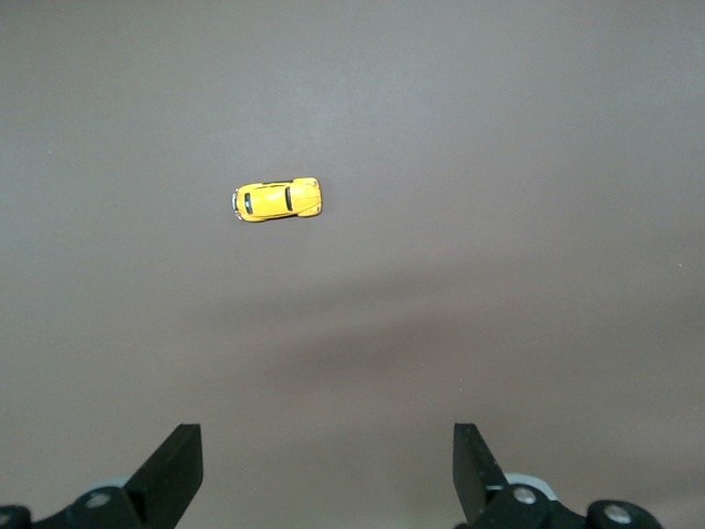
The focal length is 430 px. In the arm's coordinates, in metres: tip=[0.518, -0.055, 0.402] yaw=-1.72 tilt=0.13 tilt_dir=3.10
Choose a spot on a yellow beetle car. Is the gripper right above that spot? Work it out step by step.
Yellow beetle car: at (266, 201)
Where the gripper would land: (343, 248)
Offset right in the picture ≈ -0.093 m
Offset up in the picture ≈ 0.066 m
Picture right, in the arm's axes = (cos(yaw), sin(yaw)) = (cos(-1.72), sin(-1.72)) = (-0.149, -0.989)
Picture up, in the arm's axes = (-sin(yaw), cos(yaw)) = (0.989, -0.149)
Move = offset right · picture right + offset up · picture up = -0.093 · (-0.149, -0.989) + 0.066 · (0.989, -0.149) = (0.079, 0.082) m
Goal = tip + move = (0.518, -0.055) + (0.079, 0.082) = (0.597, 0.027) m
Length of the move = √(0.079² + 0.082²) = 0.114 m
Lined up (within 0.02 m)? 0.114 ≥ 0.02, so no
